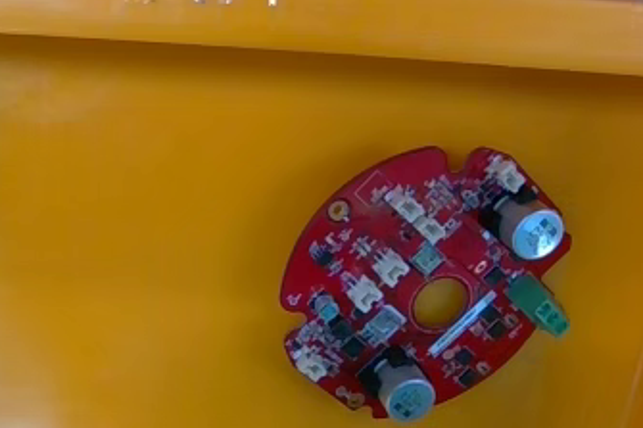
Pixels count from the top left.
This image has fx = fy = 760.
How wide is the board where the fingers would close on it?
a: 9.0 centimetres b: 4.1 centimetres
-> a: 9.0 centimetres
